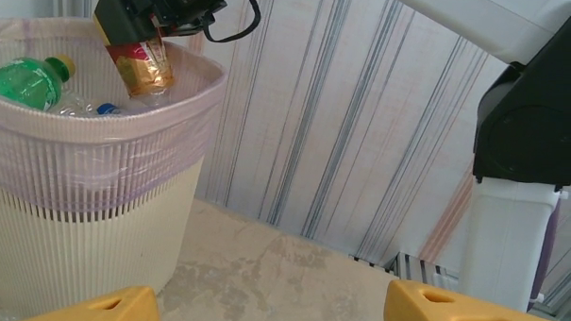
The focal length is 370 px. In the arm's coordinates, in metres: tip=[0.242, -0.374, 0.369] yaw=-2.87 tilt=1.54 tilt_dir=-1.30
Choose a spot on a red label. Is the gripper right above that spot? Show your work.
Red label: at (144, 68)
Spot straight below the gripper: below the image
Gap right in the image ≈ -0.133 m
Gap up in the image ≈ 0.353 m
Image right, in the arm's axes = (cos(yaw), sin(yaw)) = (cos(-2.87), sin(-2.87)) = (-0.963, -0.268)
Image up, in the arm's axes = (-sin(yaw), cos(yaw)) = (0.268, -0.963)
Move = gap right * image right + gap up * image up = -0.133 * (-0.963, -0.268) + 0.353 * (0.268, -0.963) = (0.223, -0.304) m
Target = tip + move = (0.242, -0.374) + (0.223, -0.304) = (0.465, -0.678) m
Distance to move = sqrt(0.223^2 + (-0.304)^2) = 0.377 m
Lined up (within 0.02 m)? 0.377 >= 0.02, so no
